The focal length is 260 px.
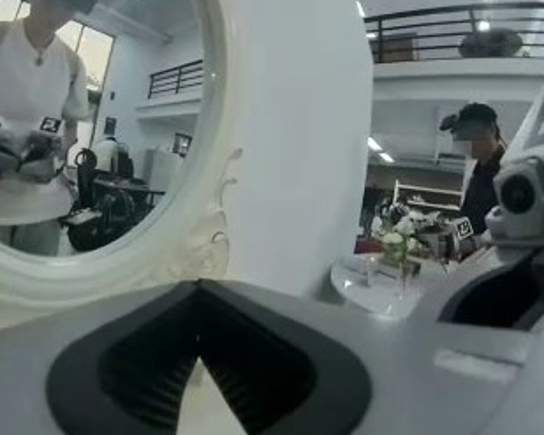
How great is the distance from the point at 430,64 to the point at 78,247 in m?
3.814

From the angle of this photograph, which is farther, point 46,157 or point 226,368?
point 46,157

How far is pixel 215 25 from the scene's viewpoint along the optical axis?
411 mm

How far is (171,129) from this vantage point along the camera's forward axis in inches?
16.66

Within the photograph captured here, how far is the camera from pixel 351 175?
4.582 feet

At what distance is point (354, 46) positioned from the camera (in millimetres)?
1226

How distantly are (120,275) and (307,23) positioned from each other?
849mm

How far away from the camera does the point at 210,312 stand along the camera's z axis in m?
0.103

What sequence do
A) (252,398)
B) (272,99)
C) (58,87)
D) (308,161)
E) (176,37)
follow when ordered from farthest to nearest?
(308,161)
(272,99)
(176,37)
(58,87)
(252,398)

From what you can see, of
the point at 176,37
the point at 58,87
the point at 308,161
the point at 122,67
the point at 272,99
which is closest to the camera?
the point at 58,87

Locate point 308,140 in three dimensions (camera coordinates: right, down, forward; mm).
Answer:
(122, -237, 833)

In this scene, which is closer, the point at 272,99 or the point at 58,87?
the point at 58,87

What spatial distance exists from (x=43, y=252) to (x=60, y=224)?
47 millimetres

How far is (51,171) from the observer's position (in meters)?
0.270

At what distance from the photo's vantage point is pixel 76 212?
0.315 metres

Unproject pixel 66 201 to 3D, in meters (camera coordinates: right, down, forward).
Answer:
(-0.280, -0.010, 0.298)

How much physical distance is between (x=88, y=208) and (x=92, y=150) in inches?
3.49

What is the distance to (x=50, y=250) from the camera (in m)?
0.289

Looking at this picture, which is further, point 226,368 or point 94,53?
point 94,53

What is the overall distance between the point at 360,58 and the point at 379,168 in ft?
18.576

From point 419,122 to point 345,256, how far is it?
3.256 meters

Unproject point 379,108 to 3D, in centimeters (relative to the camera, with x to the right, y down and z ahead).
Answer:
(151.0, -139.0, 346.6)

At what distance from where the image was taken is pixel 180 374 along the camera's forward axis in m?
0.100
